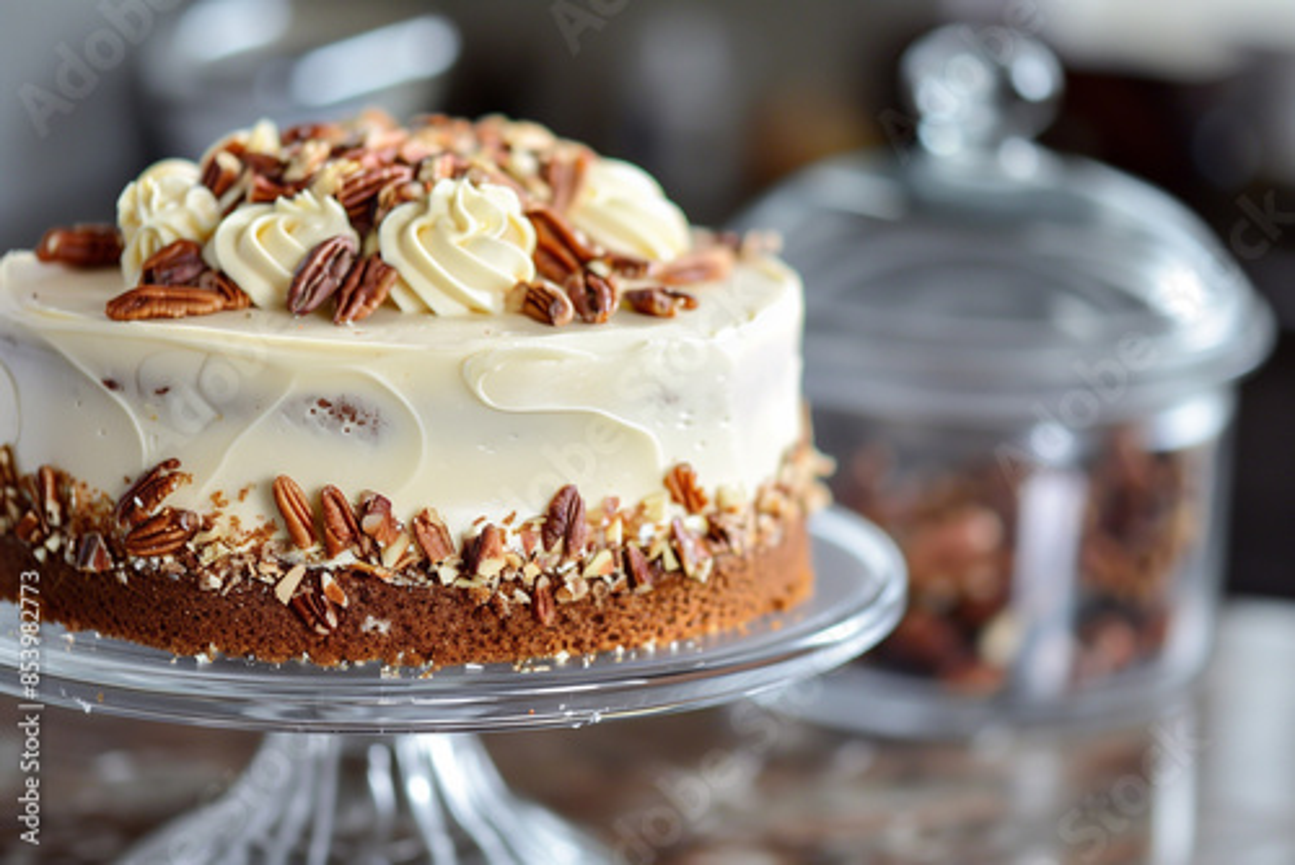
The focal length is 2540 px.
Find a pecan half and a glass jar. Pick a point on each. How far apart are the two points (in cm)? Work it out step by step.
Pecan half: at (164, 304), depth ≈ 60.7 cm
Glass jar: at (1021, 400), depth ≈ 81.5 cm
Gap in the image plane ≈ 23.6 cm
Depth gap = 81.5 - 60.7 = 20.8 cm
Straight-line distance = sqrt(gap in the image plane^2 + depth gap^2) = sqrt(23.6^2 + 20.8^2) = 31.5 cm
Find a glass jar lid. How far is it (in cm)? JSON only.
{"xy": [1006, 260], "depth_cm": 83.8}
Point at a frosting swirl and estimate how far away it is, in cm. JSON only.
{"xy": [462, 247], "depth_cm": 61.8}
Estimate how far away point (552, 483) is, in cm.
61.6
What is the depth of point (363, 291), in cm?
60.9
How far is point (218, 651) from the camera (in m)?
0.611
